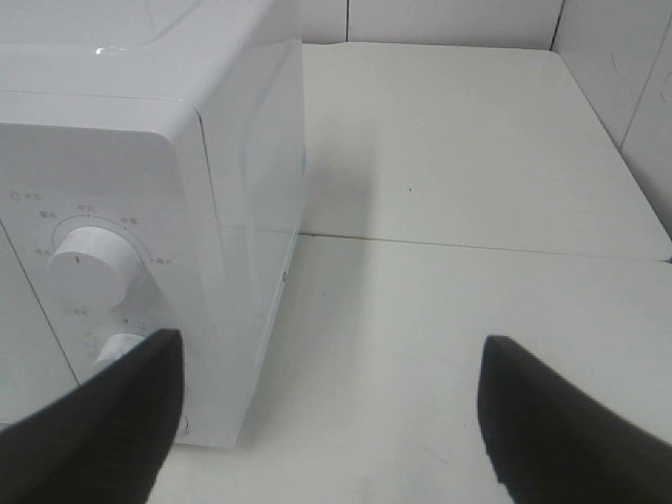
Laterally, the timer knob @ (95,267) lies away from the gripper tips by 10.6 centimetres left.
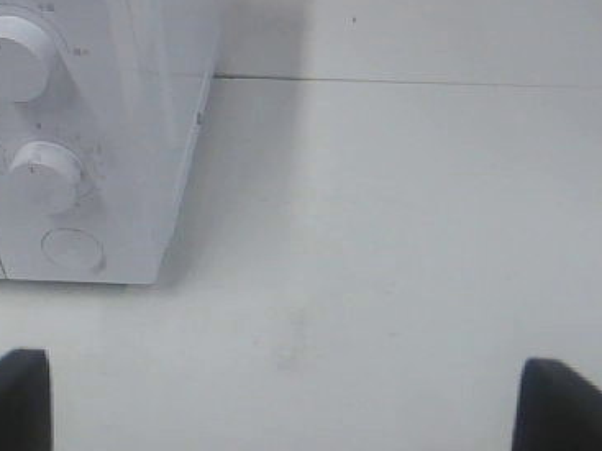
Laterally, the timer knob @ (15,56) lies away from the gripper tips by 11.8 centimetres left.
